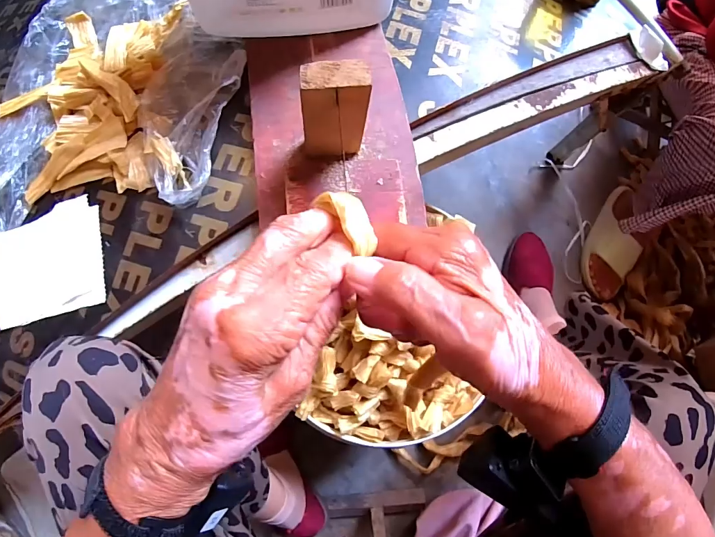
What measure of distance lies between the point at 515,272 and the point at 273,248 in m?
0.585

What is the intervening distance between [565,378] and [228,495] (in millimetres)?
196

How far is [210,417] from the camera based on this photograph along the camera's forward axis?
15.4 centimetres

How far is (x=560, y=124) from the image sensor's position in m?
0.783

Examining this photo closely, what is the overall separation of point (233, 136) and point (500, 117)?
230 millimetres

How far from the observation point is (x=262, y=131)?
31.1 cm

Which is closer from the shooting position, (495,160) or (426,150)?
(426,150)

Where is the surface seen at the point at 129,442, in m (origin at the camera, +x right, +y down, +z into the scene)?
(-0.107, 0.079, 0.169)

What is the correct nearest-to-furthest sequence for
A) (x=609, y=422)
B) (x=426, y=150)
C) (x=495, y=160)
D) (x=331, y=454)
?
1. (x=609, y=422)
2. (x=426, y=150)
3. (x=331, y=454)
4. (x=495, y=160)

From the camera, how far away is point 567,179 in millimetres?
734

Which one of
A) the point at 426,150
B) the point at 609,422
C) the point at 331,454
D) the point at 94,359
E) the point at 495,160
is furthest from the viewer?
the point at 495,160

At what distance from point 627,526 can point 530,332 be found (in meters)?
0.132

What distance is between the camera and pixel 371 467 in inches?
25.67

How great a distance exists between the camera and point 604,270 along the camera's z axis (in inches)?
27.90

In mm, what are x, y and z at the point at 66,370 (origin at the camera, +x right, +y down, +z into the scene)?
(-178, 56, 214)

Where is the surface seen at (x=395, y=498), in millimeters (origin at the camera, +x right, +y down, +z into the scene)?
(68, 356, 606)

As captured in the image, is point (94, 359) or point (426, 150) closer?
point (94, 359)

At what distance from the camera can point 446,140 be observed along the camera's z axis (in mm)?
349

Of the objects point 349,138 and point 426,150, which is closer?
point 349,138

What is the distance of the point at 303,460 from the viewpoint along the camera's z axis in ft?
2.069

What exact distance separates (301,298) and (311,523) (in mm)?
495

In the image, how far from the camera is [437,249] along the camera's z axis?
0.572ft

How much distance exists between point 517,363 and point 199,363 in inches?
5.02
